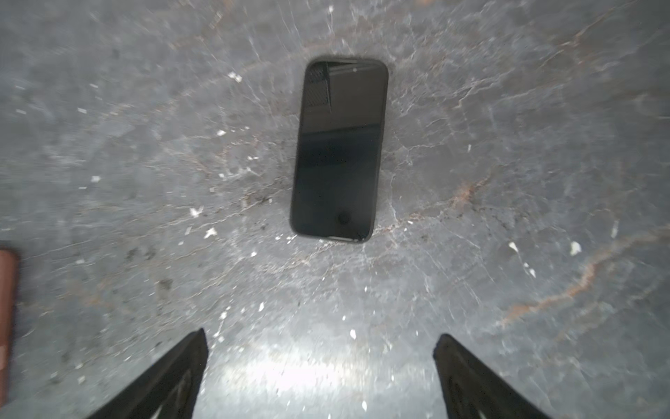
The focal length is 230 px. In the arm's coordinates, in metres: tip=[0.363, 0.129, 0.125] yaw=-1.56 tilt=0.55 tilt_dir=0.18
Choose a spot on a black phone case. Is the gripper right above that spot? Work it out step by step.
Black phone case: pixel (339, 148)
Spot straight below the gripper: (332, 280)
Offset right in the image ≈ 0.007 m
Offset up in the image ≈ 0.109 m
Image right, in the arm's axes = (cos(yaw), sin(yaw)) = (cos(-1.56), sin(-1.56)) = (0.011, -1.000)
Image up, in the arm's axes = (-sin(yaw), cos(yaw)) = (1.000, 0.011)
Move = offset right × image right + offset up × image up = 0.007 × (0.011, -1.000) + 0.109 × (1.000, 0.011) = (0.109, -0.006) m
Target = tip + move = (0.363, 0.129) + (0.109, -0.006) = (0.472, 0.123) m
Length of the move = √(0.109² + (-0.006)²) = 0.109 m
Lined up (within 0.02 m)? 0.109 ≥ 0.02, so no
